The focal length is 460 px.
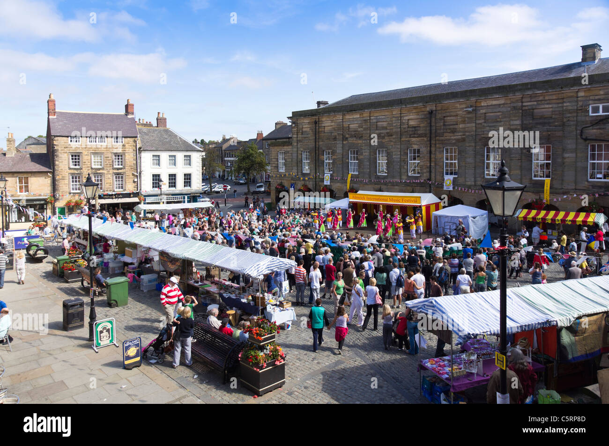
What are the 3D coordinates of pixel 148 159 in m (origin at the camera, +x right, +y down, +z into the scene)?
(-16.41, -6.69, 47.84)

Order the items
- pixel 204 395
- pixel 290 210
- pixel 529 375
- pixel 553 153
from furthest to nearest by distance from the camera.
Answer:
1. pixel 290 210
2. pixel 553 153
3. pixel 204 395
4. pixel 529 375

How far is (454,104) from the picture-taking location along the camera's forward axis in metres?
33.2

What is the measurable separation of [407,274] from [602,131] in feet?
62.5

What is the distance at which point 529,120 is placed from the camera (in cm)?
2953

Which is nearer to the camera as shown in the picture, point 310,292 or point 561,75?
point 310,292

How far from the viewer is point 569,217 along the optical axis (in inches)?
1022

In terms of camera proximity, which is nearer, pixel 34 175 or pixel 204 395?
pixel 204 395

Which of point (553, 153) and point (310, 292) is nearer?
point (310, 292)

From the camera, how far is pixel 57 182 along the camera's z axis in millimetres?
42781

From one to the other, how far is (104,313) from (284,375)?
326 inches

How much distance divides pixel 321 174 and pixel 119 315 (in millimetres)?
30025

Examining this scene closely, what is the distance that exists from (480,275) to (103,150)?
40286mm

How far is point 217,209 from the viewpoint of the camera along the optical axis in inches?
1773

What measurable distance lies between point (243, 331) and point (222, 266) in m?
3.71

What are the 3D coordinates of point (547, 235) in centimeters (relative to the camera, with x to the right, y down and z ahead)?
(1437, 72, 2691)

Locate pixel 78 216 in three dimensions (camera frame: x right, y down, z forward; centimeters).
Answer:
(-1329, -36, 2678)

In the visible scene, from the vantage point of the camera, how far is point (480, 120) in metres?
32.0

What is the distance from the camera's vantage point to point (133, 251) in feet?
68.0

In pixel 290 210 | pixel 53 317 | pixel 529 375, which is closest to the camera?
pixel 529 375

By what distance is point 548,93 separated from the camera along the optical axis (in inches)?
1121

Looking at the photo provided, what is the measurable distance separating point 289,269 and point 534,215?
1839cm

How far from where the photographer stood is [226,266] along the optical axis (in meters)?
14.7
